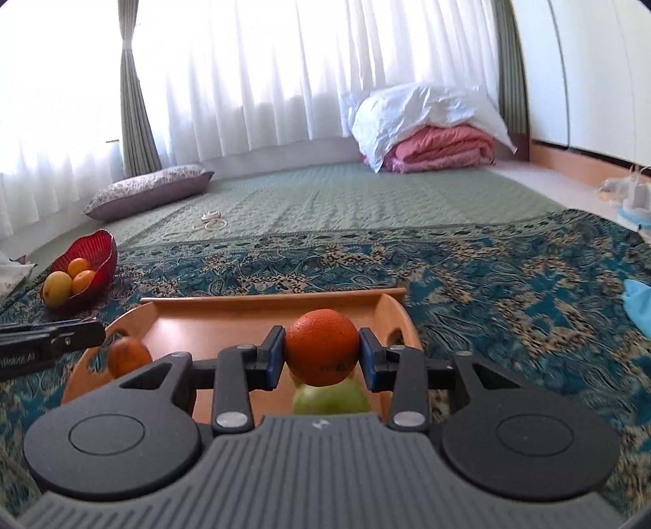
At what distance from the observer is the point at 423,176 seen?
43.94 inches

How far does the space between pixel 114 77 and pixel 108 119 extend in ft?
0.96

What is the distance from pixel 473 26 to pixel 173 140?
1.91 m

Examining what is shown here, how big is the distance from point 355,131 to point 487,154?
0.65m

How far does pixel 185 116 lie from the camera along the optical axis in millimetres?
1537

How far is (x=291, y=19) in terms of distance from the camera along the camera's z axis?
1269 millimetres

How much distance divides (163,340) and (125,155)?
160.5 centimetres

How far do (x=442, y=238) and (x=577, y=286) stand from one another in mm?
278

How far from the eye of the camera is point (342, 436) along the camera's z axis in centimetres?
5.2

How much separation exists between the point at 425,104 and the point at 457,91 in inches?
7.92

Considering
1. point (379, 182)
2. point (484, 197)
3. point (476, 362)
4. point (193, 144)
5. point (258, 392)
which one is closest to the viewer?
point (476, 362)

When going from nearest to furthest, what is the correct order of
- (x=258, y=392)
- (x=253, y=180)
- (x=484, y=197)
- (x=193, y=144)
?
(x=258, y=392)
(x=484, y=197)
(x=253, y=180)
(x=193, y=144)

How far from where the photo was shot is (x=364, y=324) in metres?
0.34

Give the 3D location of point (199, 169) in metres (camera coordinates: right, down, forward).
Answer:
(-0.578, -0.429, 1.320)

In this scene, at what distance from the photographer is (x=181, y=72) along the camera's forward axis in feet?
4.63

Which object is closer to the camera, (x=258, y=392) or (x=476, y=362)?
(x=476, y=362)

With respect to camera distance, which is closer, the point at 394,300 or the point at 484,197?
the point at 394,300

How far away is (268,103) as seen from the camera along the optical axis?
1.50m

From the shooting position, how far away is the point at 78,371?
0.24 meters

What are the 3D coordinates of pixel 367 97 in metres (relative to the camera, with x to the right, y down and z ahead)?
(0.240, -0.842, 1.411)

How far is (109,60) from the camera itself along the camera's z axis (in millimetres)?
1218

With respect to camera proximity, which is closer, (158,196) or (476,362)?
(476,362)

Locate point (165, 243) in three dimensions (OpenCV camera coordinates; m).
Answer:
(-0.379, -0.039, 0.675)
